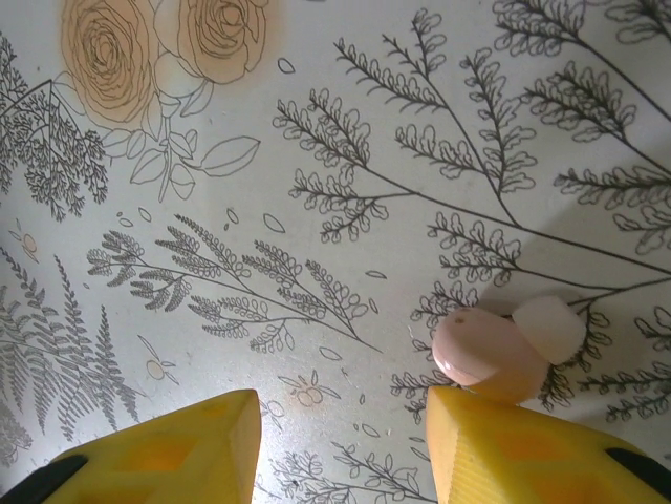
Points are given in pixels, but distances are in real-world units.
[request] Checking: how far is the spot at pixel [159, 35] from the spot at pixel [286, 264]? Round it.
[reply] About 7 centimetres.
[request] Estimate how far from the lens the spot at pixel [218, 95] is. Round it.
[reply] 10 centimetres from the camera.
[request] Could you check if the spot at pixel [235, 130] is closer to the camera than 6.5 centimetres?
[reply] no
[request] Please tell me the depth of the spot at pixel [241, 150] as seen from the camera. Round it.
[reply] The camera is 10 centimetres from the spot at pixel [241, 150].
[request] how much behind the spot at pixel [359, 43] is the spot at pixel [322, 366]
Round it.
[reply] 3 centimetres farther.
